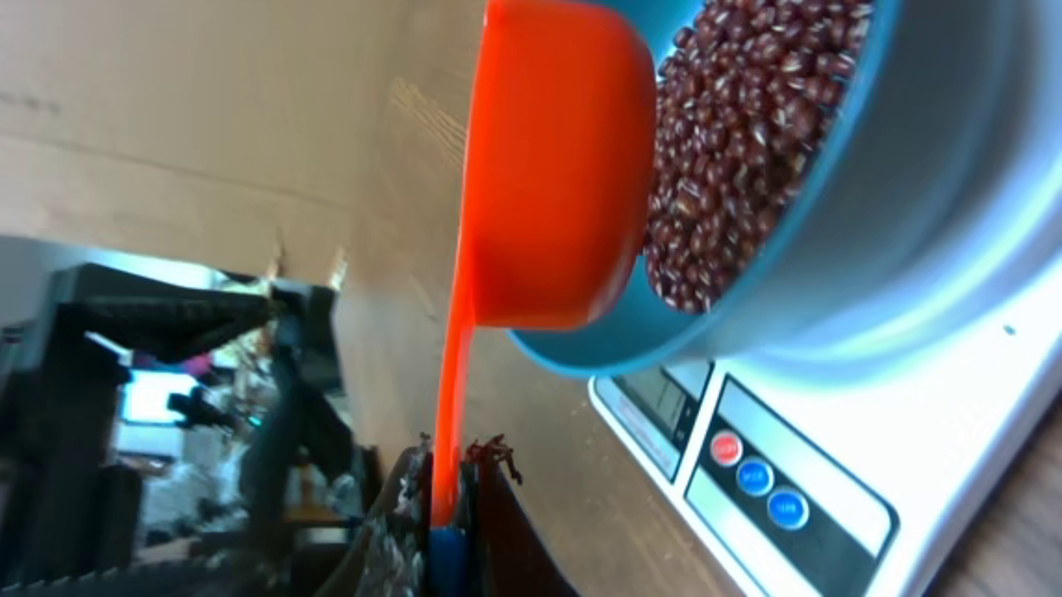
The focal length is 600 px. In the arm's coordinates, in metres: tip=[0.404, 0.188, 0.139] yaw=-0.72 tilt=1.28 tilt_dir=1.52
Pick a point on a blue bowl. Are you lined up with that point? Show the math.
Blue bowl: pixel (899, 152)
Where the gripper would land, going straight down: (936, 501)
Error right in the image: about 0.045 m, after correcting for the viewing angle (in raw pixels, the point is left of the landing spot)
Error up in the image: about 0.054 m
Image right, in the arm's axes = (cos(yaw), sin(yaw)) = (cos(-0.72), sin(-0.72)) = (0.752, -0.659)
Image up, in the arm's axes = (-sin(yaw), cos(yaw)) = (0.659, 0.752)
Move = error right * image right + error up * image up = 0.045 * (0.752, -0.659) + 0.054 * (0.659, 0.752) = (0.069, 0.011) m
New position = tip + move = (0.404, 0.188) + (0.069, 0.011) = (0.473, 0.199) m
Length of the move = sqrt(0.069^2 + 0.011^2) = 0.070 m
Lined up (within 0.02 m)? 0.070 >= 0.02, so no
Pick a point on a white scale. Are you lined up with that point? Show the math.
White scale: pixel (825, 447)
Where the gripper would land, going straight down: (936, 501)
Error right in the image: about -0.025 m
Error up in the image: about 0.015 m
Image right, in the arm's axes = (cos(yaw), sin(yaw)) = (cos(-0.72), sin(-0.72)) = (0.752, -0.659)
Image up, in the arm's axes = (-sin(yaw), cos(yaw)) = (0.659, 0.752)
Move = error right * image right + error up * image up = -0.025 * (0.752, -0.659) + 0.015 * (0.659, 0.752) = (-0.009, 0.028) m
New position = tip + move = (0.404, 0.188) + (-0.009, 0.028) = (0.395, 0.216) m
Length of the move = sqrt((-0.009)^2 + 0.028^2) = 0.029 m
Lined up (within 0.02 m)? 0.029 >= 0.02, so no
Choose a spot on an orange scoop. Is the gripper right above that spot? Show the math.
Orange scoop: pixel (562, 117)
Where the gripper would land, going straight down: (936, 501)
Error right in the image: about 0.027 m, after correcting for the viewing angle (in raw pixels, the point is left of the landing spot)
Error up in the image: about 0.054 m
Image right, in the arm's axes = (cos(yaw), sin(yaw)) = (cos(-0.72), sin(-0.72)) = (0.752, -0.659)
Image up, in the arm's axes = (-sin(yaw), cos(yaw)) = (0.659, 0.752)
Move = error right * image right + error up * image up = 0.027 * (0.752, -0.659) + 0.054 * (0.659, 0.752) = (0.056, 0.023) m
New position = tip + move = (0.404, 0.188) + (0.056, 0.023) = (0.460, 0.211) m
Length of the move = sqrt(0.056^2 + 0.023^2) = 0.061 m
Lined up (within 0.02 m)? 0.061 >= 0.02, so no
